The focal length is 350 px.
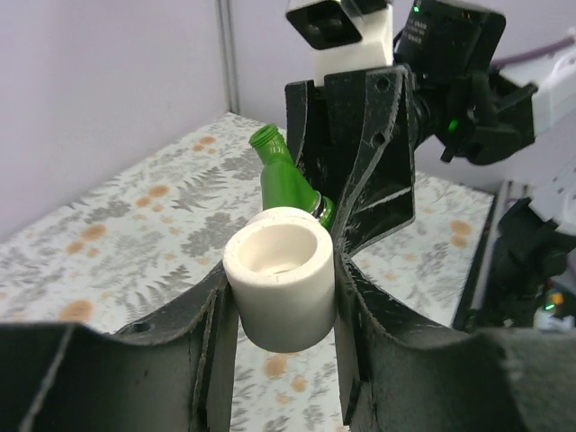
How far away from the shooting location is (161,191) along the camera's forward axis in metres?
0.720

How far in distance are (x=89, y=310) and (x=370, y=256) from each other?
0.442m

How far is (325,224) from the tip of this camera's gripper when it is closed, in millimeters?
60

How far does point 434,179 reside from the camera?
0.765 meters

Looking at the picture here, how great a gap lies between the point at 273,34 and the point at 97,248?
24.48 inches

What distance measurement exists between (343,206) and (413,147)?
0.063 m

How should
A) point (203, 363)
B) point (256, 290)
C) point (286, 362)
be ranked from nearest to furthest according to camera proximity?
point (203, 363) < point (256, 290) < point (286, 362)

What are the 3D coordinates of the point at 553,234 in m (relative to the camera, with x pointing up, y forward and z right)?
(-0.021, 0.430, 0.320)

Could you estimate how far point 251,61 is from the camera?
3.014 feet

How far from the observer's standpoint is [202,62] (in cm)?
87.5

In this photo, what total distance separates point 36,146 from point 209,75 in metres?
0.451

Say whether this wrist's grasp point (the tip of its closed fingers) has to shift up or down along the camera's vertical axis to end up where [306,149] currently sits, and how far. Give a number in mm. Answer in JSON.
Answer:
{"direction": "up", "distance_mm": 66}

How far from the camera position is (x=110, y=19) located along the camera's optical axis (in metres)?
0.644

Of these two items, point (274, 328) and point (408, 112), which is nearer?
point (274, 328)

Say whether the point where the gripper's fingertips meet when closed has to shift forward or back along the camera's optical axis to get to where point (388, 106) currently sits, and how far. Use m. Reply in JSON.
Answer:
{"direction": "forward", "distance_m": 0.054}

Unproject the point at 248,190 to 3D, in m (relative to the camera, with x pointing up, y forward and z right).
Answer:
(0.055, 0.727, -0.092)

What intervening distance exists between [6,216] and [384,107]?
2.253 feet

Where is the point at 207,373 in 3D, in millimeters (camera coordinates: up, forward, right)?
(-36, 81, -20)

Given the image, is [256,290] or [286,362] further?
[286,362]

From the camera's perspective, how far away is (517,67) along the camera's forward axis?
0.995 feet

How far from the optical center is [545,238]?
17.16 inches

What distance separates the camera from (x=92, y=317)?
1.645ft

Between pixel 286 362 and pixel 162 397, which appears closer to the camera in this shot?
pixel 162 397

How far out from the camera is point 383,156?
0.738 feet

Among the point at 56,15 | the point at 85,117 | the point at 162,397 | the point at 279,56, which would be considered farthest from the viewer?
the point at 279,56

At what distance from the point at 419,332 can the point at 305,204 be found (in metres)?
0.133

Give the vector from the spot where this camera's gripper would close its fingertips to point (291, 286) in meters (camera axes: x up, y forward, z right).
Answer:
(0.000, -0.050, 0.001)
